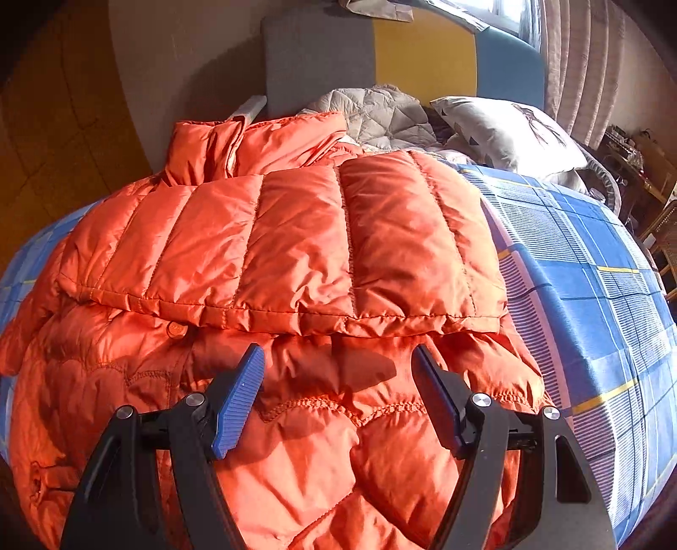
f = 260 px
### is the orange puffer jacket seen at (296, 262) closer than 80 millimetres to the camera
Yes or no?
No.

### What's the z-distance of the spot at pixel (216, 178) from the camera? Spell it out.
Two hundred thirty-three millimetres.

### Determine the distance from the orange puffer jacket seen at (296, 262) to the spot at pixel (304, 505). Spell it out.
One hundred thirty-four millimetres.

### Do you think the spot at pixel (264, 284) or the spot at pixel (304, 505) is closer to the camera?
The spot at pixel (304, 505).

### What is the depth value of the spot at pixel (379, 190)? Spell it out.
One hundred eighty-one millimetres.

### Is it the case that the spot at pixel (540, 316) is closer to the camera than the spot at pixel (141, 166)? Yes or no?
Yes.

